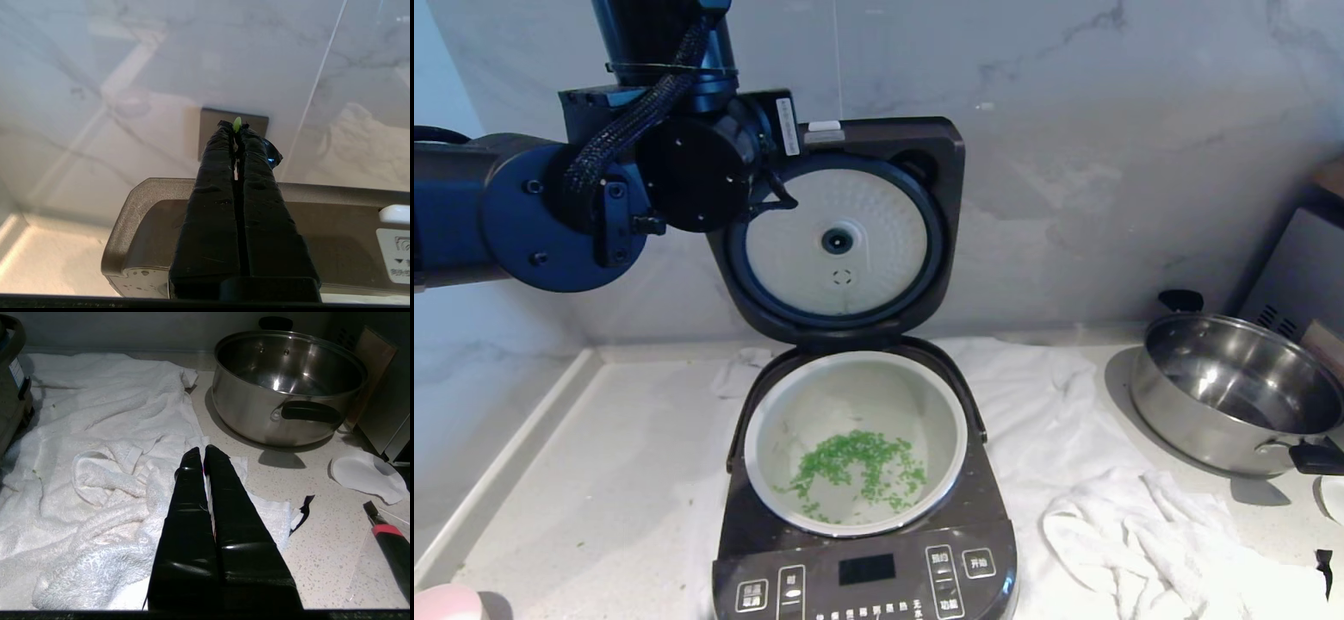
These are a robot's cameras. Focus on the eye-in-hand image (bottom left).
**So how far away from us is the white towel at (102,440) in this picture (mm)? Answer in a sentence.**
The white towel at (102,440) appears at a camera distance of 420 millimetres.

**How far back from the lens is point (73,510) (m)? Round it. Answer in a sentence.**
Point (73,510) has a depth from the camera of 0.33 metres.

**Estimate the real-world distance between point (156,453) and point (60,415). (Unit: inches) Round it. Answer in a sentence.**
As the crow flies, point (156,453) to point (60,415) is 8 inches.

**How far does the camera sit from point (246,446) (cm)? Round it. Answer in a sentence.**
Measured from the camera, point (246,446) is 45 centimetres away.

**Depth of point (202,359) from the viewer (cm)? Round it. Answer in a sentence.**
The distance from the camera to point (202,359) is 64 centimetres.

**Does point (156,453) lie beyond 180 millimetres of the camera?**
Yes.

